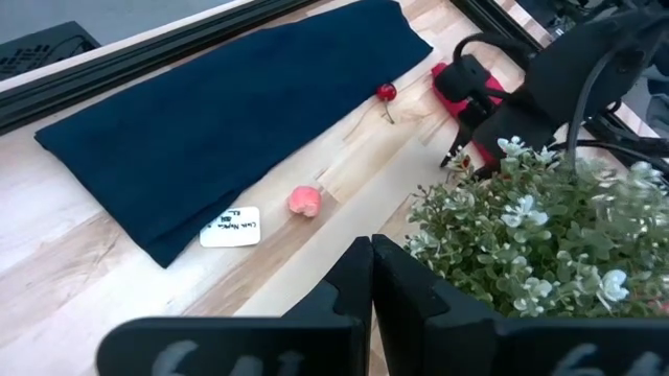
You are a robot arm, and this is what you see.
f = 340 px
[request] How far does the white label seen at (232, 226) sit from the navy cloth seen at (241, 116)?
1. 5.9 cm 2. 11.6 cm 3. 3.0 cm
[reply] 2
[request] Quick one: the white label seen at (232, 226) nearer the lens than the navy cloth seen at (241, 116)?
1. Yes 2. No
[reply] 1
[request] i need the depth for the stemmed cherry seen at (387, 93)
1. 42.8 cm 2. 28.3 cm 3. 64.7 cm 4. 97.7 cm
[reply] 1
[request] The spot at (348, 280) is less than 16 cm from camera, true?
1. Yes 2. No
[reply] 1
